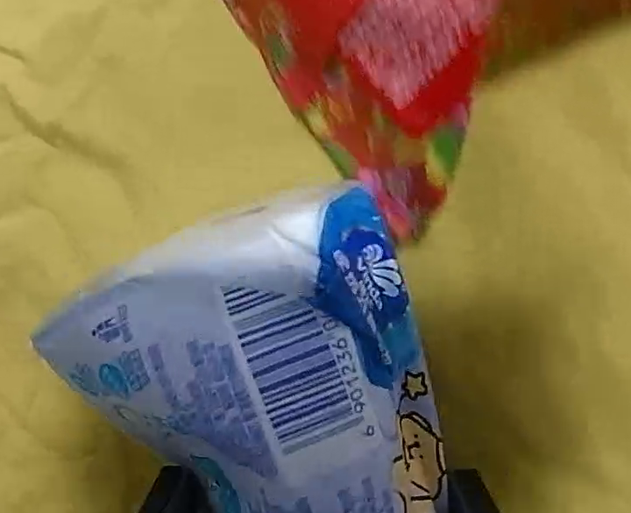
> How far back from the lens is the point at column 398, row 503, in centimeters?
It's about 7.9 centimeters away.
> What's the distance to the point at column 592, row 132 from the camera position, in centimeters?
Around 9.5 centimeters.
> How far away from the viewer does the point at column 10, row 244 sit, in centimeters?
It's 10.7 centimeters away.
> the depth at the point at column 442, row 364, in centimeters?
Close to 10.1 centimeters.
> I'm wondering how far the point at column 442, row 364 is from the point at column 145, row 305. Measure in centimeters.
They're about 5.7 centimeters apart.
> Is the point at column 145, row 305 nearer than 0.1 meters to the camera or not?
Yes
